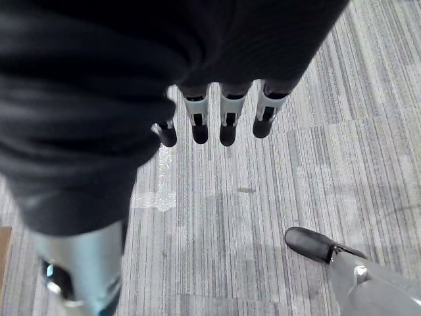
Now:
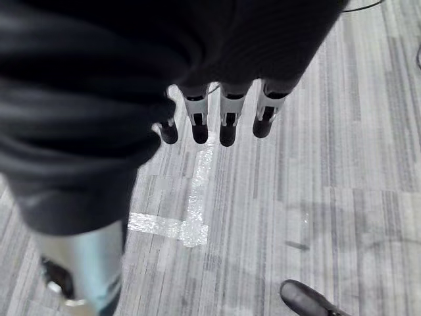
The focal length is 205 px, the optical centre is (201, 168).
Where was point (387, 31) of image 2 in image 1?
out of view
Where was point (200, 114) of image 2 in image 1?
on the gripper
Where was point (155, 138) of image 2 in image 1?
on the gripper
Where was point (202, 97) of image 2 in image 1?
on the gripper
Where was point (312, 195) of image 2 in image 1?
[254, 146]
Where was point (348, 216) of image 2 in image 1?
[286, 156]
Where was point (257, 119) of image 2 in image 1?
on the gripper
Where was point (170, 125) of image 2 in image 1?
on the gripper
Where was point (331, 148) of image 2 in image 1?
hidden
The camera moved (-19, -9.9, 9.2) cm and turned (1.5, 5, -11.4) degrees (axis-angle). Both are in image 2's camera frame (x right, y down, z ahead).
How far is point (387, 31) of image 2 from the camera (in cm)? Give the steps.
In image 1: out of view, so can't triangulate
Estimated depth ≈ 66.6 cm
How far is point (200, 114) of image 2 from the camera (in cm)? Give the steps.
In image 1: it moves with the camera, so can't triangulate
Estimated depth ≈ 16.1 cm
